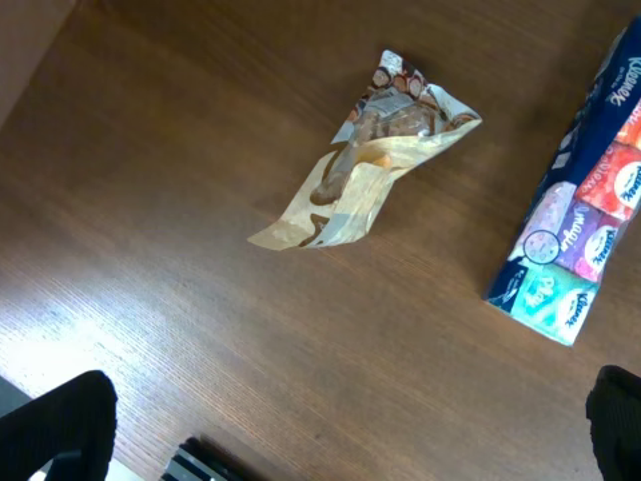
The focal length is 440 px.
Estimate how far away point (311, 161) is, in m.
0.426
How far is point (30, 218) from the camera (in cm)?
45.6
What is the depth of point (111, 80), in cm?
45.7
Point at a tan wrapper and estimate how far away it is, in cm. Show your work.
Position in the image: (407, 120)
Edge pixels: (317, 246), (432, 86)
Apparent size = sqrt((432 - 317)**2 + (246 - 86)**2) = 197 px
Real size ~ 16.7 cm
Depth = focal length * real size / apparent size = 440 * 16.7 / 197 = 37.3 cm
